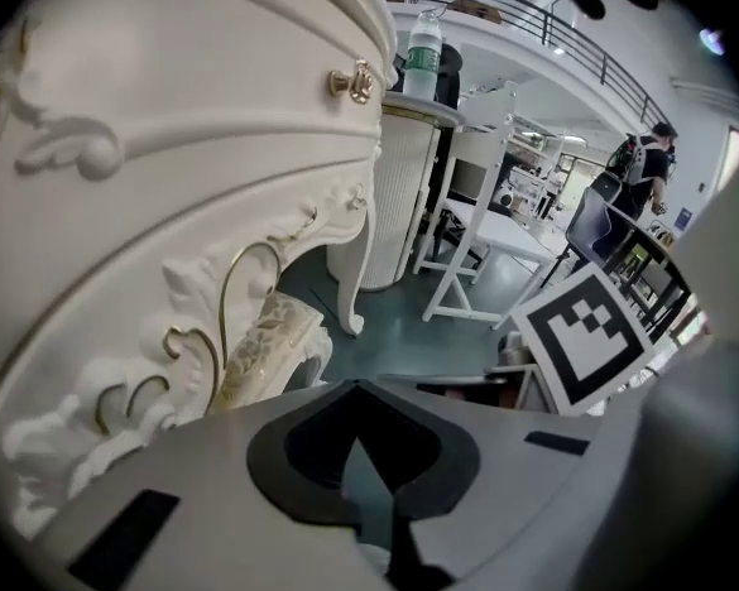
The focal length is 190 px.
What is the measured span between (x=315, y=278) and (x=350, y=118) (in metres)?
0.84

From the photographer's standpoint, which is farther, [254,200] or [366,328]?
[366,328]

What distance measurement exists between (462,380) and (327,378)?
0.58m

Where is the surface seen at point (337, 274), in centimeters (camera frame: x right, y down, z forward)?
(-14.9, -9.9, 88.9)

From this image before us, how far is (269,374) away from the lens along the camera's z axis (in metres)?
0.20

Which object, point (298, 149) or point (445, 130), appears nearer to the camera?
point (298, 149)

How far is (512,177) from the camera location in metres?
2.58

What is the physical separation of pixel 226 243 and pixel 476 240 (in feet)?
2.10

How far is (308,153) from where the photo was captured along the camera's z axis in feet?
0.33

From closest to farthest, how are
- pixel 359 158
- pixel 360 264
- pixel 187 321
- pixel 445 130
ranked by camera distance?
pixel 187 321 < pixel 359 158 < pixel 360 264 < pixel 445 130

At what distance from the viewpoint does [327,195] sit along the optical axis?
13.5cm

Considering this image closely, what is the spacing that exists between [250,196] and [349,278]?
0.45m

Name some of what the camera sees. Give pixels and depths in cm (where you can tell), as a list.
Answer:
- person (641, 173)
- bottle (422, 52)
- stool (263, 347): 20.9 cm

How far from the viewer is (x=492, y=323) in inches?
35.13

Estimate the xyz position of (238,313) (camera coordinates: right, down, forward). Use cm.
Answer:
(-6.5, 0.9, 8.2)

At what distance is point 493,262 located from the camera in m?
1.35

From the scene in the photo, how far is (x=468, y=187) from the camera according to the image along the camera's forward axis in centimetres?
79.7

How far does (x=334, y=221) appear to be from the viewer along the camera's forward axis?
169 millimetres
